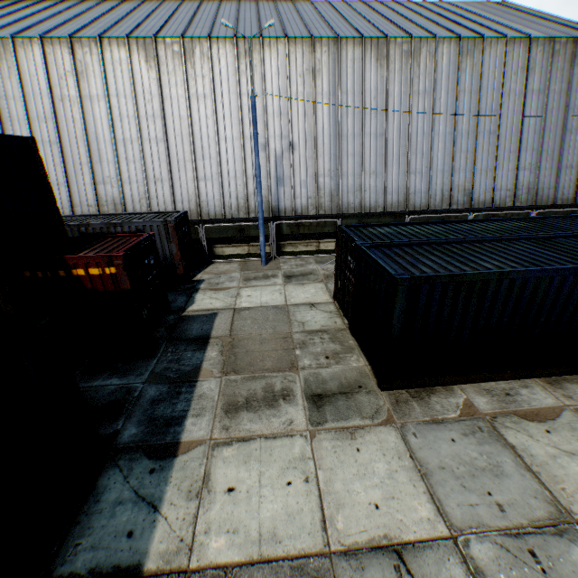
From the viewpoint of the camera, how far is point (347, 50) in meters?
16.5

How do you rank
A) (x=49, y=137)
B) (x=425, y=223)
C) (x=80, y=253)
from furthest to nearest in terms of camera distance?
(x=49, y=137), (x=425, y=223), (x=80, y=253)

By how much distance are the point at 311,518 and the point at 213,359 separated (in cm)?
483

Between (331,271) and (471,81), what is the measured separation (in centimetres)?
1479

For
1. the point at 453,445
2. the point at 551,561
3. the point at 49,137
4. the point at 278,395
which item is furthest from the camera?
the point at 49,137

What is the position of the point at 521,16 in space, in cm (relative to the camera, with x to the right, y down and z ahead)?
(1721, -2015, 2139)

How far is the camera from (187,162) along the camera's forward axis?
55.7 ft

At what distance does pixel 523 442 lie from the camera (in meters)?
5.75

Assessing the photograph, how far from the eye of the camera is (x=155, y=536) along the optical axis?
4469 millimetres

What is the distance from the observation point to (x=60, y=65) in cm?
1558

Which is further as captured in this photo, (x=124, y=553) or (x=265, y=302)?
(x=265, y=302)

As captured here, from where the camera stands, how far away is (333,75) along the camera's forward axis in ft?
54.9

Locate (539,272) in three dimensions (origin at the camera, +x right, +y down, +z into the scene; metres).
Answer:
(5.33, -0.36, 6.15)

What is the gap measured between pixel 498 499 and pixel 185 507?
5.23 meters

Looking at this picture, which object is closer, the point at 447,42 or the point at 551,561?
the point at 551,561

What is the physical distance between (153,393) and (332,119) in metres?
17.2

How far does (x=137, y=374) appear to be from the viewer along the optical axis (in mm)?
7918

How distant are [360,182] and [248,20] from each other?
13173 mm

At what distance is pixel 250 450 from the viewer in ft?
18.9

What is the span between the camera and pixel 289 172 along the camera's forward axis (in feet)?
57.5

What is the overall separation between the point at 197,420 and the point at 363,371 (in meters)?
4.32

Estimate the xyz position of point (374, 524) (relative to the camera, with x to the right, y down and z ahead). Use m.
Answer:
(1.34, 3.70, 4.54)

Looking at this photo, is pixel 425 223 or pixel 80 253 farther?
pixel 425 223
